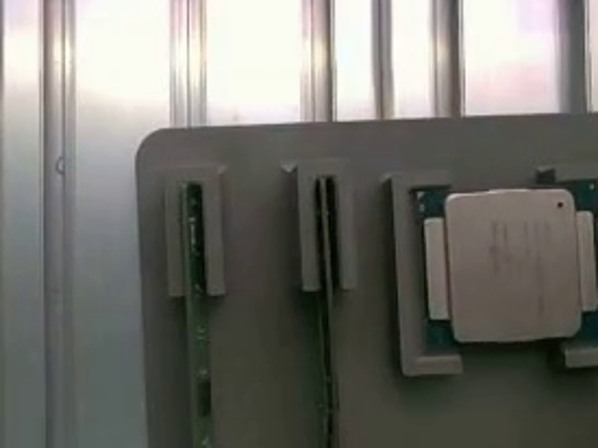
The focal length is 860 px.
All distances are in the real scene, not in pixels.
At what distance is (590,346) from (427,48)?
0.101 metres

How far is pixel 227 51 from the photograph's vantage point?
0.262 metres

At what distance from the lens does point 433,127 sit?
263 millimetres

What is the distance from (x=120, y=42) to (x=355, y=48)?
7.2 cm

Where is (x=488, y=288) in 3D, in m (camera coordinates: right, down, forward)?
(0.053, 0.018, 0.245)

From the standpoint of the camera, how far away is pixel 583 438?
0.851 ft

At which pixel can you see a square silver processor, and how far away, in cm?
(514,266), 24.6 cm

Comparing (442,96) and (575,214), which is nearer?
(575,214)

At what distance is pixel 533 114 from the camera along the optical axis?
0.877ft

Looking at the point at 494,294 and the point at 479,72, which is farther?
the point at 479,72

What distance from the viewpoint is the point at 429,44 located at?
0.271 m

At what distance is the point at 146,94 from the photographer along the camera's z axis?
10.16 inches

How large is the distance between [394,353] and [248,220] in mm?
58

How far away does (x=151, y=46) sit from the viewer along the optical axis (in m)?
0.260

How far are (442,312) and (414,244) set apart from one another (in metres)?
0.021

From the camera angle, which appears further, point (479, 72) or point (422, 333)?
point (479, 72)

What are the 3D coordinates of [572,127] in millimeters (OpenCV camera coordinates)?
(82, -29, 268)

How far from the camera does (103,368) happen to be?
0.249 m
